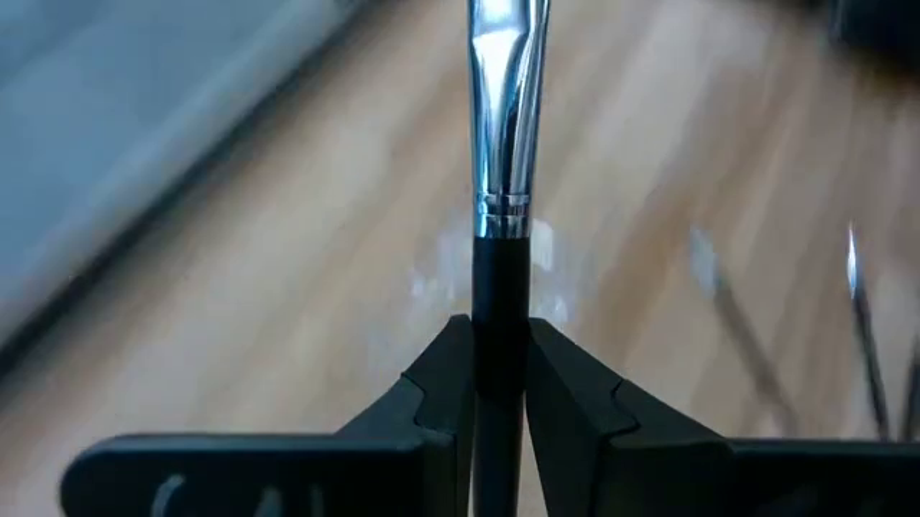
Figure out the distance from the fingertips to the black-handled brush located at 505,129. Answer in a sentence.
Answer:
The black-handled brush located at 505,129 sits 4.9 centimetres from the gripper's fingertips.
